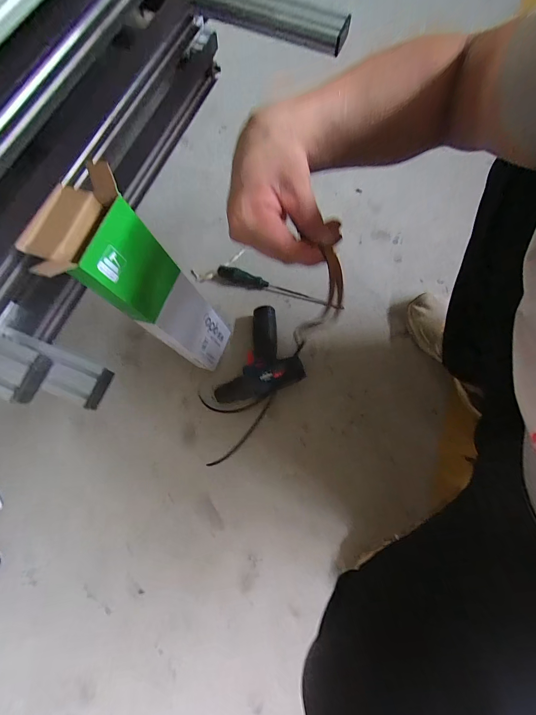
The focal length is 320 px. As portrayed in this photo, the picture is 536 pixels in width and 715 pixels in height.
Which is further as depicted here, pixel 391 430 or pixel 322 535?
pixel 391 430

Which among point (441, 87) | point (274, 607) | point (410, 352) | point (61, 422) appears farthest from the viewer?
point (410, 352)

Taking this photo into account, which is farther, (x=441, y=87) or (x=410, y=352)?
(x=410, y=352)

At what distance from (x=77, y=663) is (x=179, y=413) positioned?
17.34 inches

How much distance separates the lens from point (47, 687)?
538 millimetres

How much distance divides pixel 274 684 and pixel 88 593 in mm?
348

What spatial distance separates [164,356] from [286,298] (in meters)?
0.29

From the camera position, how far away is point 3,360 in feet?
1.00

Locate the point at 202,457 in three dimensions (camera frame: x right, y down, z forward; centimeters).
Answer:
(-12.6, 19.2, 62.2)

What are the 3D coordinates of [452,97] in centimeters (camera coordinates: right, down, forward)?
(18.9, -26.6, 33.2)

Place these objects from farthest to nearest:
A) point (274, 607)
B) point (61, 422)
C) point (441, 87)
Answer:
point (61, 422) → point (274, 607) → point (441, 87)

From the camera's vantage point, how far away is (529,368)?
241 millimetres

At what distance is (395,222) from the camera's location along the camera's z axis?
784 millimetres

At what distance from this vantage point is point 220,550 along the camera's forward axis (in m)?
0.59

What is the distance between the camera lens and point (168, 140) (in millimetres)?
492

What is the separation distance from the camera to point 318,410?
663 millimetres

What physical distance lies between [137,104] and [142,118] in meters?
0.02

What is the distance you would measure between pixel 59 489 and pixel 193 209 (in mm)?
633

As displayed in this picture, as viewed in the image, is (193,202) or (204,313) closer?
(204,313)

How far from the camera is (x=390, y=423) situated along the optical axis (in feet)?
2.19

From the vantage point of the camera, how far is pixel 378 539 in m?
0.60

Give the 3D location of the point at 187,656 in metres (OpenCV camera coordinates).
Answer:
(-0.138, 0.512, 0.554)

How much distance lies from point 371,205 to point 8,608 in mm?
1091
